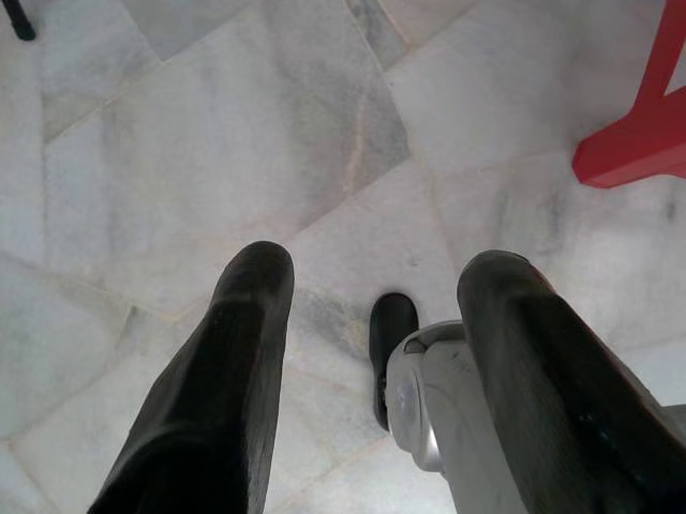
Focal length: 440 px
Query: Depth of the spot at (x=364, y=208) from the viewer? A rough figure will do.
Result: ~66 cm.
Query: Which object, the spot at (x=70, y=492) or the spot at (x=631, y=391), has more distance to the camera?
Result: The spot at (x=70, y=492).
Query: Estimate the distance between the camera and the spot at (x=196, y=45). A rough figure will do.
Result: ~67 cm.
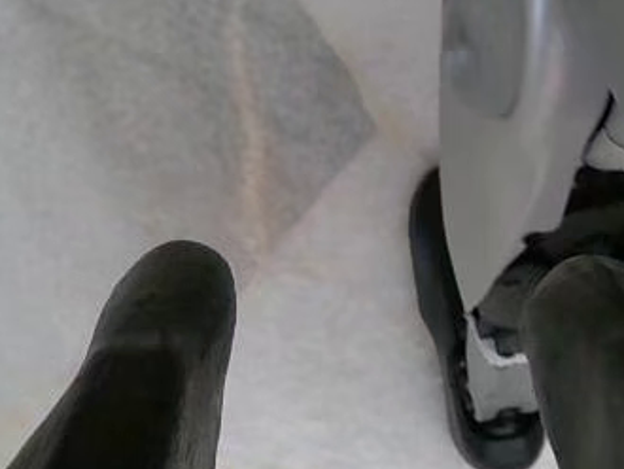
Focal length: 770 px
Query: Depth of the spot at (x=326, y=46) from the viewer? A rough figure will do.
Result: ~51 cm.
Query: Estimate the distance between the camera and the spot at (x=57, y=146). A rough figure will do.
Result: ~53 cm.
